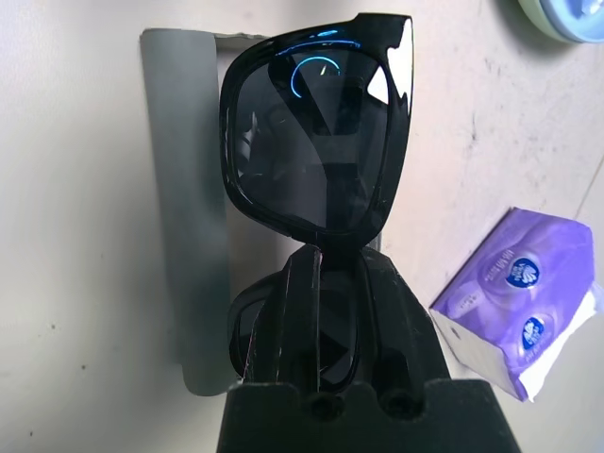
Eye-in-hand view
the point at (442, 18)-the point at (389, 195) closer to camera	point at (389, 195)
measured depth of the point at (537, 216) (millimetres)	295
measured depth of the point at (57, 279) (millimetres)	145
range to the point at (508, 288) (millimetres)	266
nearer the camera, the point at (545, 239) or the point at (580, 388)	point at (545, 239)
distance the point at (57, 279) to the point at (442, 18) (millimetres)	243
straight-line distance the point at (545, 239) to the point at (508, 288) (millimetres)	50
